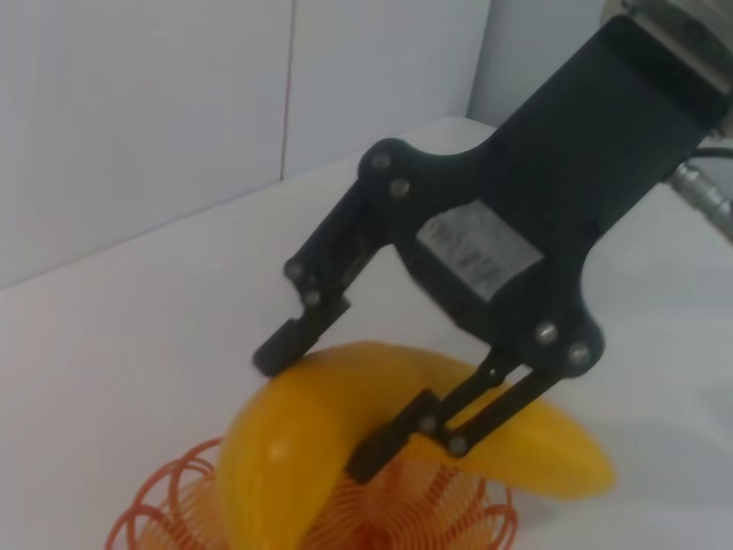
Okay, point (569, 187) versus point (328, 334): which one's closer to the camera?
Point (569, 187) is nearer.
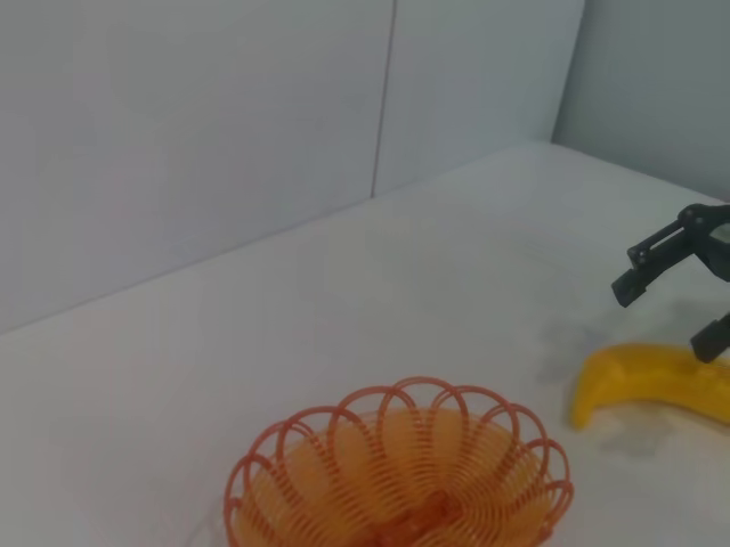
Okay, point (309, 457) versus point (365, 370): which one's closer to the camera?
Point (309, 457) is nearer.
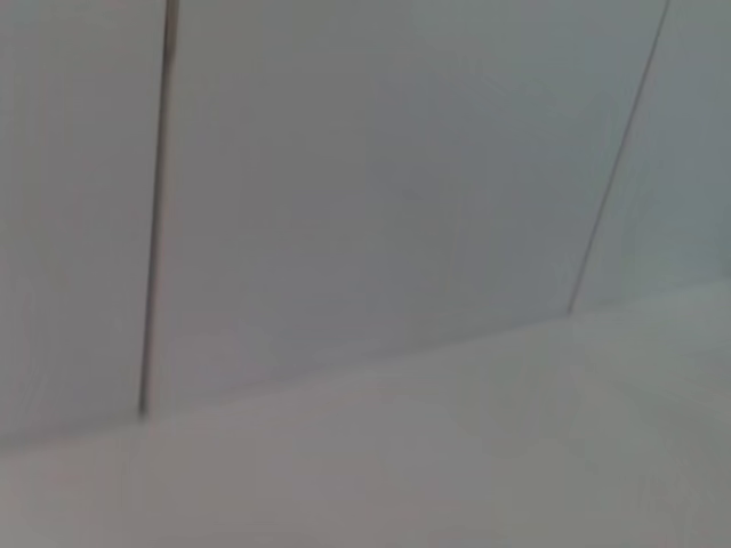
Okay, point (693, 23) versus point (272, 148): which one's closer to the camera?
Point (272, 148) is nearer.
